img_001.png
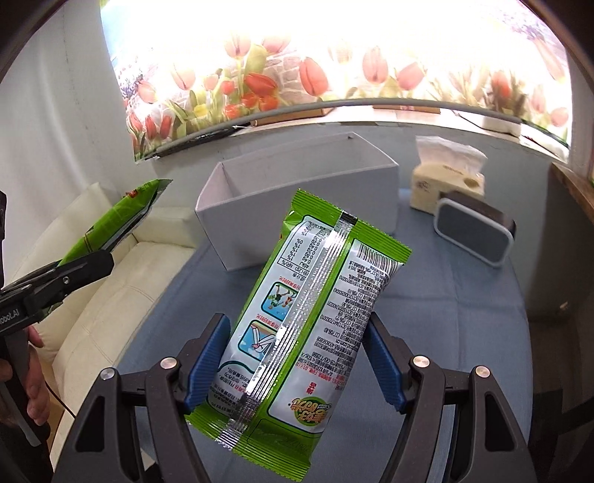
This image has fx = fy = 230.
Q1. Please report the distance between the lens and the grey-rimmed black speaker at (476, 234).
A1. 10.0in

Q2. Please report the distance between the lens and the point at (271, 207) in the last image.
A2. 11.6in

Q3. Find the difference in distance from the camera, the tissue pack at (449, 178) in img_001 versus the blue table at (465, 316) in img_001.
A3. 3.3in

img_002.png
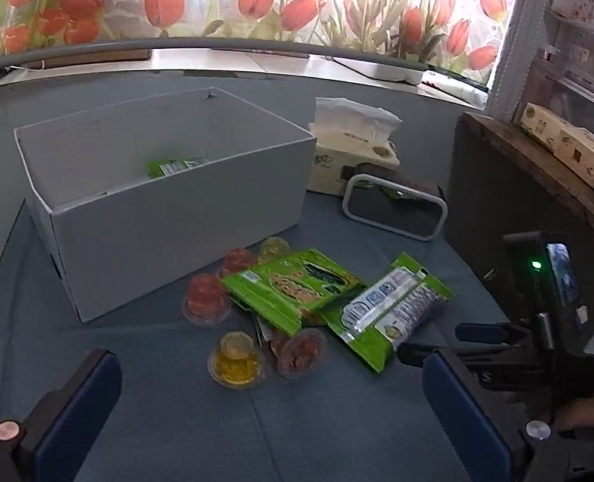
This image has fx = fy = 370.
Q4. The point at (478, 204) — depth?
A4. 38.7in

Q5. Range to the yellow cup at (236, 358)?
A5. 10.4in

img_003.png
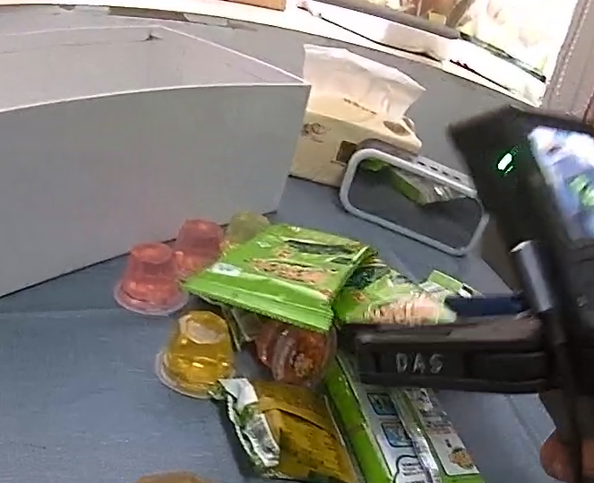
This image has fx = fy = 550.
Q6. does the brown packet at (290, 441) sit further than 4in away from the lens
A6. yes

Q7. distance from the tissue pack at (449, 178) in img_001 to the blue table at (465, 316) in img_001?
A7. 8.8in

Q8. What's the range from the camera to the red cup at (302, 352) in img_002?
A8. 11.3in

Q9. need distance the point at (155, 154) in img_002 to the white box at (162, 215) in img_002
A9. 8.9in

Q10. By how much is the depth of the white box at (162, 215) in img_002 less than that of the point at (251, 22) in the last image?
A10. 14.2in

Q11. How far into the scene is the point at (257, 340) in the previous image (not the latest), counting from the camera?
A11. 12.3in

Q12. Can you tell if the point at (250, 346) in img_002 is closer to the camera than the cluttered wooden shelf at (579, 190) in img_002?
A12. yes

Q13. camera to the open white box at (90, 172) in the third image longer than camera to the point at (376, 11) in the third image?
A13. no

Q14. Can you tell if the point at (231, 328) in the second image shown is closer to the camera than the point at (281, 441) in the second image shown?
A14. no

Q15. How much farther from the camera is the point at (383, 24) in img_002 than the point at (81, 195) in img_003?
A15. 11.1in

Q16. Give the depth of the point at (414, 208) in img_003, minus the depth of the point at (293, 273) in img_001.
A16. 15.8in

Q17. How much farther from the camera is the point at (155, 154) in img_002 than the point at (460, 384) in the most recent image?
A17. 11.0in

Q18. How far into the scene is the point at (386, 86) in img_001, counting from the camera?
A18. 14.5in

